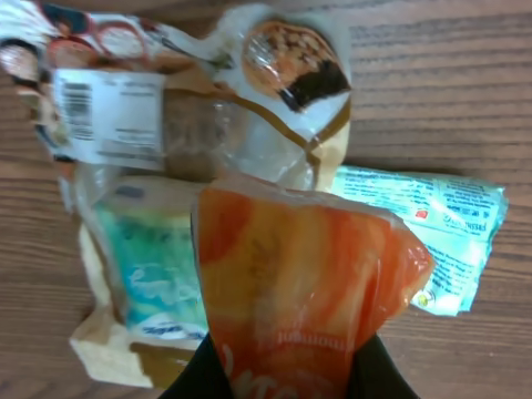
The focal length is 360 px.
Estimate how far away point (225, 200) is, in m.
0.070
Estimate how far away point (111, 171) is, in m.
0.158
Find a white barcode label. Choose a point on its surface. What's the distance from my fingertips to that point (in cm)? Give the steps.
Where the fingertips would meet: pixel (266, 328), depth ≈ 9.5 cm
White barcode label: pixel (109, 101), depth ≈ 14.5 cm
Ahead = object depth - fingertip depth = 14.5 - 9.5 = 5.0 cm
Right of the fingertips ≈ -6.4 cm
Down from the fingertips ≈ -7.4 cm
Total distance = sqrt(ahead^2 + right^2 + down^2) = sqrt(5.0^2 + (-6.4)^2 + (-7.4)^2) = 11.0 cm
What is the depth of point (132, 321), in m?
0.158
